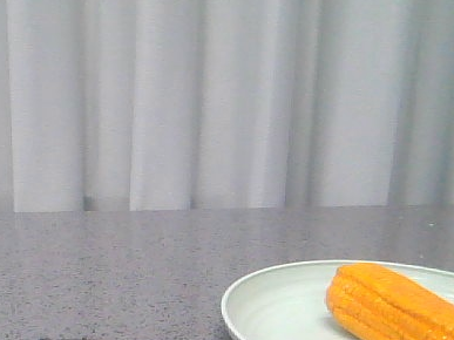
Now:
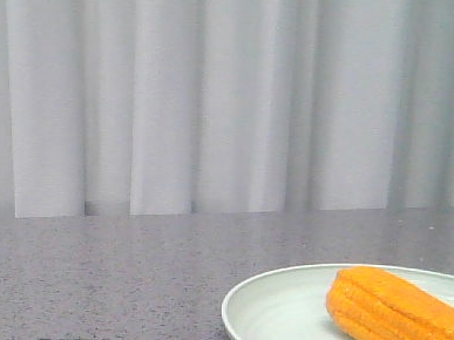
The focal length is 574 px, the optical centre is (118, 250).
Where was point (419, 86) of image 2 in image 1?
[420, 83]
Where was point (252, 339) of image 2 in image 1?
[252, 335]
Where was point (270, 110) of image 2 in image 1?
[271, 106]
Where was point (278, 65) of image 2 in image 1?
[279, 60]
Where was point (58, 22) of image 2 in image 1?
[58, 16]
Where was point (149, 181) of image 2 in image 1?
[149, 176]
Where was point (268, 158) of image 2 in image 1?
[268, 155]
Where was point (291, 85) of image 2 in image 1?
[292, 80]
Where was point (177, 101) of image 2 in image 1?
[178, 96]
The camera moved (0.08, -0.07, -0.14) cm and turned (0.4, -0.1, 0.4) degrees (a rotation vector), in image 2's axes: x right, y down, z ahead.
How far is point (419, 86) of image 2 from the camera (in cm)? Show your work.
Same point in image 1: (420, 83)
Lens distortion: small
Without the rotation = (420, 83) rotated by (-0.4, 0.1, -0.4) degrees = (420, 85)
Parallax in x = 420 - 419 = 1 px, too small to triangulate
Estimated depth ~ 68.3 cm
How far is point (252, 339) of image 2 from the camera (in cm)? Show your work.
Same point in image 1: (252, 335)
Lens distortion: small
Without the rotation = (252, 335) rotated by (-0.4, 0.1, -0.4) degrees = (254, 338)
Parallax in x = 254 - 252 = 2 px, too small to triangulate
Estimated depth ~ 35.9 cm
